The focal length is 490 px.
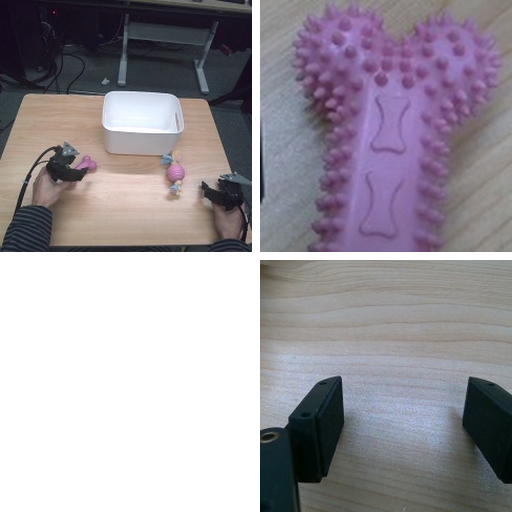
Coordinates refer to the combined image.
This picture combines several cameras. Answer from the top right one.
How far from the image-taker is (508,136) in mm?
156

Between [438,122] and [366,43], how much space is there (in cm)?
2.8

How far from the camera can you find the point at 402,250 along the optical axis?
112 millimetres

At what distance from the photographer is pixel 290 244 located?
0.140 metres

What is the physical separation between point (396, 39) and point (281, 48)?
0.039 meters

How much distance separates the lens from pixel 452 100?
0.132m

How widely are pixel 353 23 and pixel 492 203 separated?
0.067m

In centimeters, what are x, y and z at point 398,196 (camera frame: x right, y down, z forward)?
(0.3, 1.7, 11.7)

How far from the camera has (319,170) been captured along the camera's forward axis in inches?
5.84

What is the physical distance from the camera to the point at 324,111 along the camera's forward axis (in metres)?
0.141

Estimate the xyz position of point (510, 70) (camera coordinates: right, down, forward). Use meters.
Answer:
(0.041, -0.018, 0.164)

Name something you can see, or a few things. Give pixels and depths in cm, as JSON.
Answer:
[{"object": "pink spiked rubber bone", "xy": [380, 208], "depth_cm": 11.5}]

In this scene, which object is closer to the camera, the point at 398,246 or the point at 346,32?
the point at 398,246

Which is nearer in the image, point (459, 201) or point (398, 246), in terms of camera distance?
point (398, 246)

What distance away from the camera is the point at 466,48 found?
13.3 centimetres

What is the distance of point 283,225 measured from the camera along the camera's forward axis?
0.142m

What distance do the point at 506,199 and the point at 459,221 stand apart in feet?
0.052
